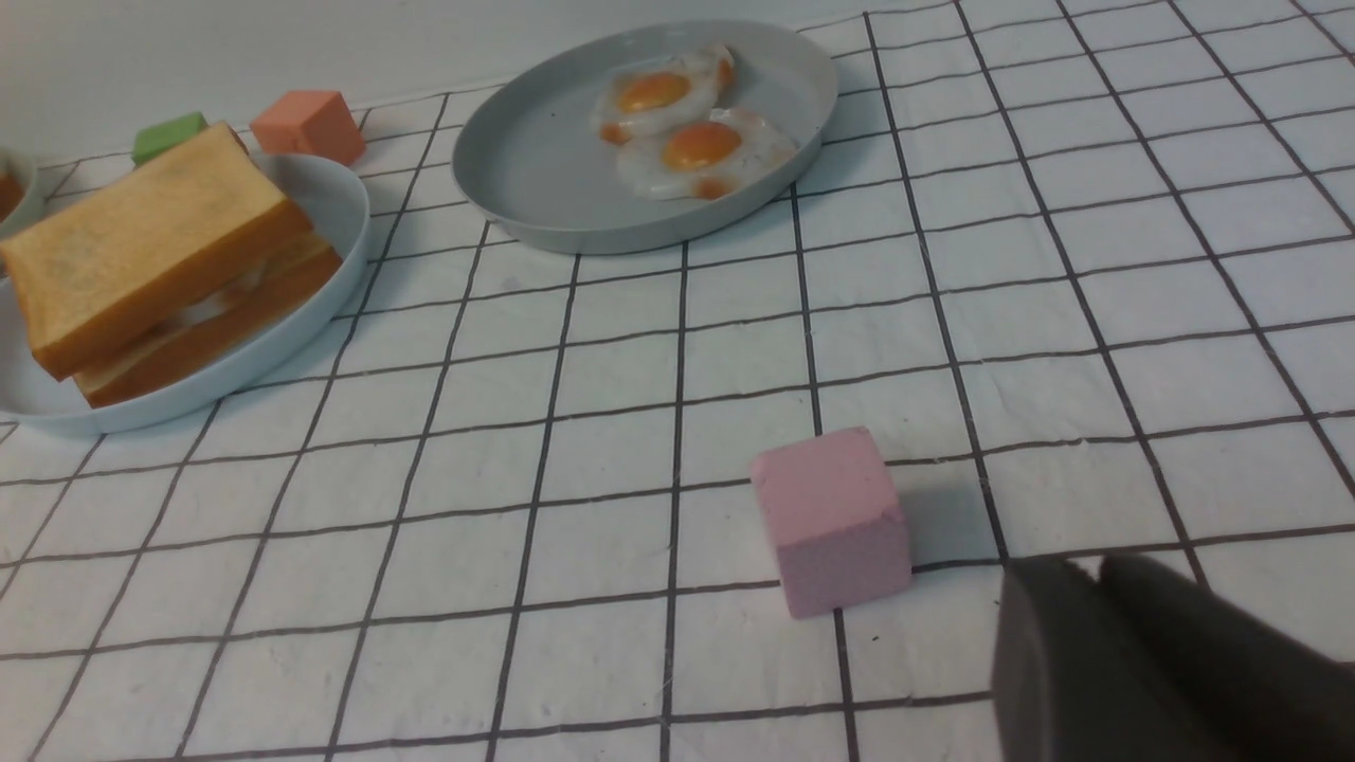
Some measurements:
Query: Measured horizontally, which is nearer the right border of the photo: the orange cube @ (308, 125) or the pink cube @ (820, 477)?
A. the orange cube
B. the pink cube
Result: B
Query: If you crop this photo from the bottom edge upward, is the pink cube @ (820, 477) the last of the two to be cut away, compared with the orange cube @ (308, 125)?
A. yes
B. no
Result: B
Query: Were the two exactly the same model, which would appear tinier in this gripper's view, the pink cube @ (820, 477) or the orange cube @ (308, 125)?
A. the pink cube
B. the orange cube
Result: B
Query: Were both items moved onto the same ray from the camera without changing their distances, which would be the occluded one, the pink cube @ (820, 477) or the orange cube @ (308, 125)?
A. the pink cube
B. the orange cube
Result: B
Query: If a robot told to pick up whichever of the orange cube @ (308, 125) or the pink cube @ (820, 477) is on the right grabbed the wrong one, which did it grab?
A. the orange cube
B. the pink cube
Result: A
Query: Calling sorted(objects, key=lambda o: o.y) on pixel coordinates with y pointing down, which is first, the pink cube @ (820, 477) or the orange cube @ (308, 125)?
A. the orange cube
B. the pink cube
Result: A
